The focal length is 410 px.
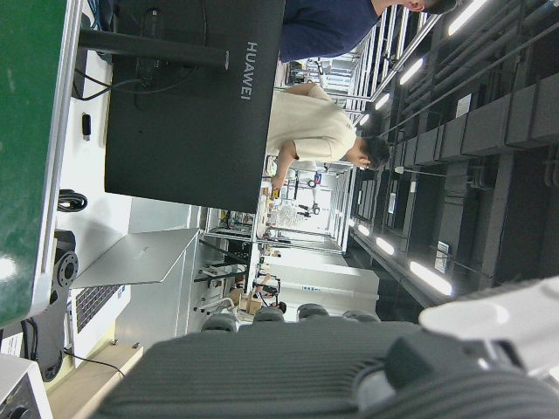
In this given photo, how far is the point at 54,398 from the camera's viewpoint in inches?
31.81

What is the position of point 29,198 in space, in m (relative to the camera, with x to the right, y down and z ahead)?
(-0.191, -0.011, 0.307)

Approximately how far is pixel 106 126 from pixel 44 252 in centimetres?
58.1

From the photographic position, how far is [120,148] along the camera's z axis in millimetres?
775

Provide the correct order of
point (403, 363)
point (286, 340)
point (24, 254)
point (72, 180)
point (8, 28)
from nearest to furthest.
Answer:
point (403, 363)
point (286, 340)
point (8, 28)
point (24, 254)
point (72, 180)

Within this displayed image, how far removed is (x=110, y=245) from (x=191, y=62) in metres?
0.502

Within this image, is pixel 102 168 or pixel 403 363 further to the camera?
pixel 102 168

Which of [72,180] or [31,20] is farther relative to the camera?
[72,180]

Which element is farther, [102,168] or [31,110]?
[102,168]

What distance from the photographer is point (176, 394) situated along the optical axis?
85 millimetres

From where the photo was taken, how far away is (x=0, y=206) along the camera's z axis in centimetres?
28.3

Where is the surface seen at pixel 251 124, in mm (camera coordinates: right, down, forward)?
(-52, -161, 739)

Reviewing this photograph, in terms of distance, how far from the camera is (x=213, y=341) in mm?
102

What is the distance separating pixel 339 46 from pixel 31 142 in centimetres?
116.6

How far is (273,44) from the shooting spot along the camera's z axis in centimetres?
72.2

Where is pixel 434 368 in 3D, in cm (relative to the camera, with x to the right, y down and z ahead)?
(2.8, 2.8, 7.3)

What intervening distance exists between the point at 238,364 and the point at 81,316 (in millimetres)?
916

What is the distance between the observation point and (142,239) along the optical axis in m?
0.999

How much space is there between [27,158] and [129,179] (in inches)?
19.45

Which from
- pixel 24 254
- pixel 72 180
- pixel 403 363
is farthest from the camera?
pixel 72 180

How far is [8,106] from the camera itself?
277mm

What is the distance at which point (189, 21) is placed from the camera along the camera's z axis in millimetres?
735

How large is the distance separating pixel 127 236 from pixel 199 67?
1.618 ft
